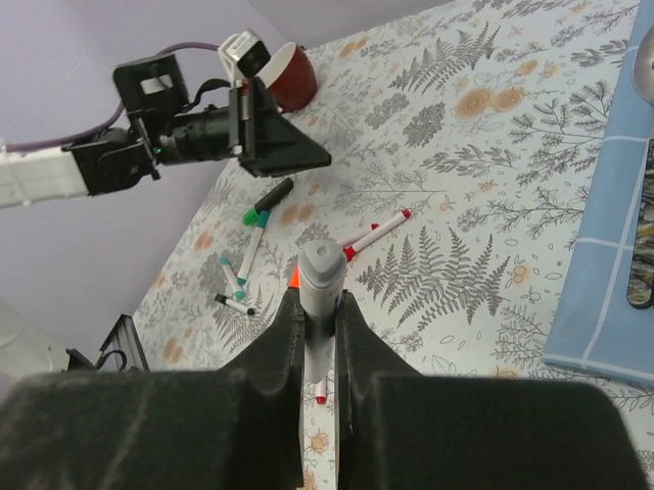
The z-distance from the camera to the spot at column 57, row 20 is 71 cm.
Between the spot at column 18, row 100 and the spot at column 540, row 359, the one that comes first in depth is the spot at column 540, row 359.
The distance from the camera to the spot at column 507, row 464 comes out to 3 cm.
